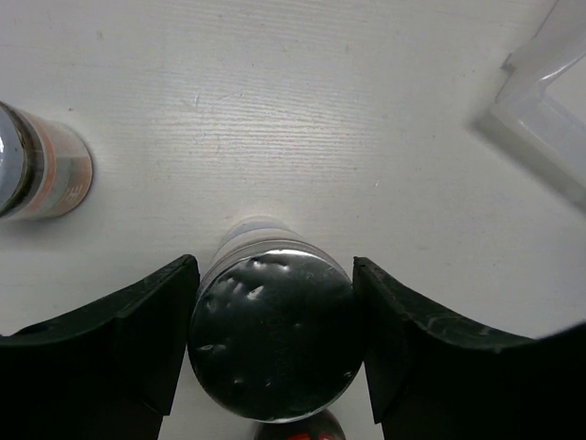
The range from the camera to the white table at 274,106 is 10 inches.
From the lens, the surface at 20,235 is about 9 inches away.
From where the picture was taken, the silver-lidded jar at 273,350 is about 4 inches away.
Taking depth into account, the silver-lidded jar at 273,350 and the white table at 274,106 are 7 inches apart.
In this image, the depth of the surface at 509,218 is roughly 11 inches.
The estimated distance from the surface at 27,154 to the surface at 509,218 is 12 inches.
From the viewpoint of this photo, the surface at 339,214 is 11 inches away.
